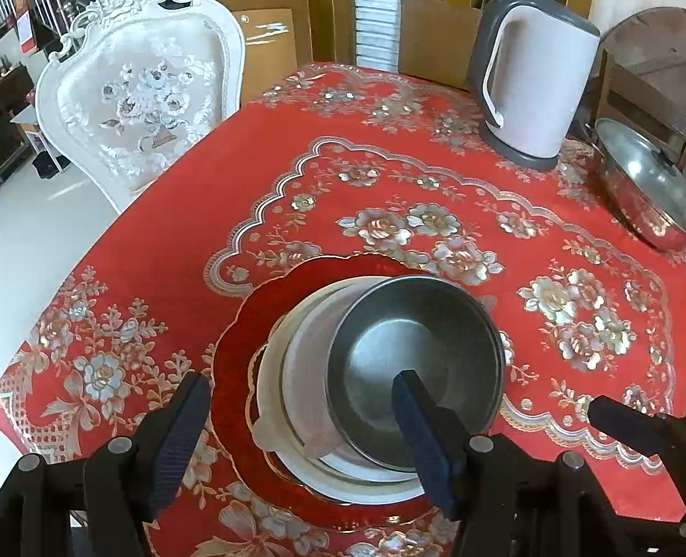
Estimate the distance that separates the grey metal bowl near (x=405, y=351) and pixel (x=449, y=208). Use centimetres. 22.9cm
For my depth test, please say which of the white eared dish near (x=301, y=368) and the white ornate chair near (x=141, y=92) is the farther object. the white ornate chair
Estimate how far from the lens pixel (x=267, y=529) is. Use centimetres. 19.5cm
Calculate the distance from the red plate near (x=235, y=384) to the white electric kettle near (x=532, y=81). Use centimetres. 47.8cm
